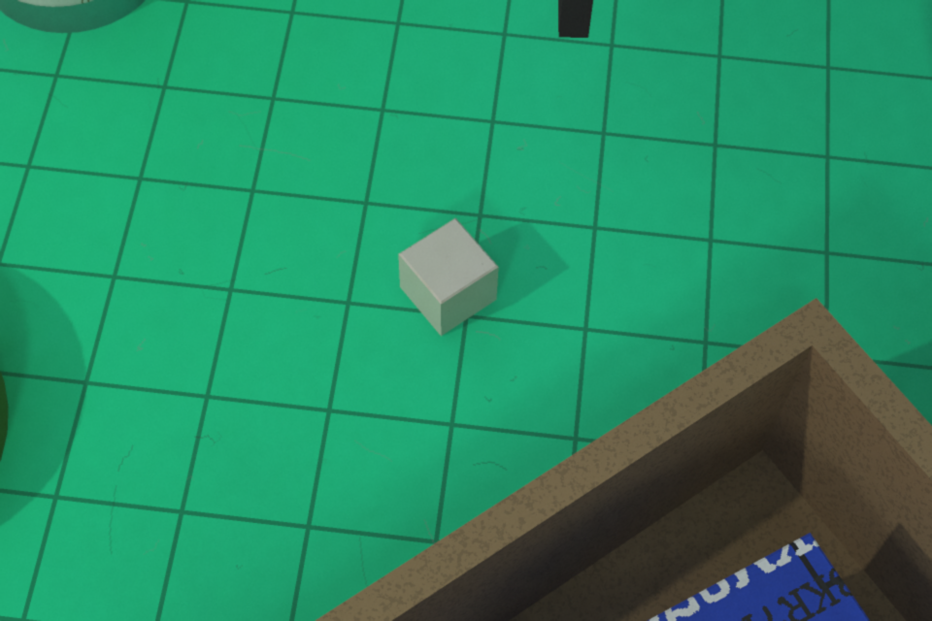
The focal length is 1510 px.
1. Using depth, how far is the spot at pixel [865, 514] from the spot at pixel [561, 606]?
It's about 9.2 centimetres.
2. Taking depth into account, what's the distance between the cube located at [448, 277] and the spot at pixel [759, 498]?
Straight line: 11.9 centimetres.
3. Which is farther from the spot the photo was taken from, the spot at pixel [62, 461] or the spot at pixel [727, 586]?
I think the spot at pixel [62, 461].
4. How far back from the lens is the spot at pixel [561, 606]?
Approximately 44.9 centimetres.
5. the depth at the cube located at [448, 277]?
It's roughly 47.9 centimetres from the lens.
6. How much distance separates the camera from the spot at pixel [725, 345]?
The depth is 49.5 centimetres.
7. How far is the spot at pixel [787, 539] away from the spot at pixel [725, 345]?
Close to 6.9 centimetres.
